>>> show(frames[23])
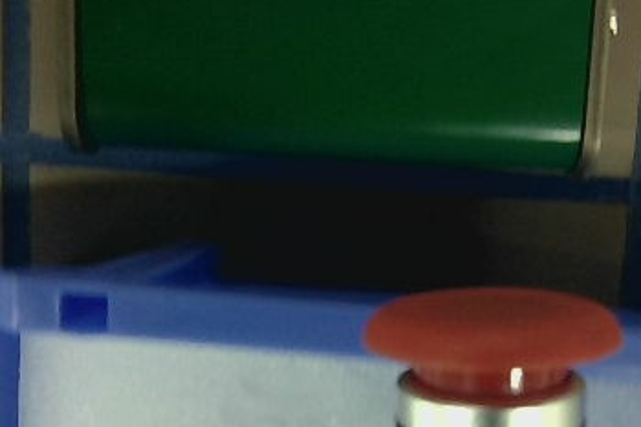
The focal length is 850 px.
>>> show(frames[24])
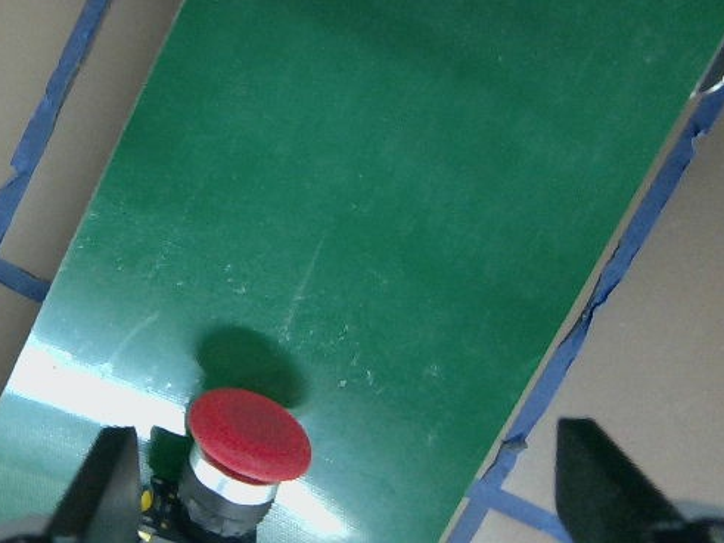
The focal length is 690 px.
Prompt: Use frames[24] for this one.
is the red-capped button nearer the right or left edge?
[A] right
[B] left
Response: B

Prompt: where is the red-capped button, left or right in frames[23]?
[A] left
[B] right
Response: B

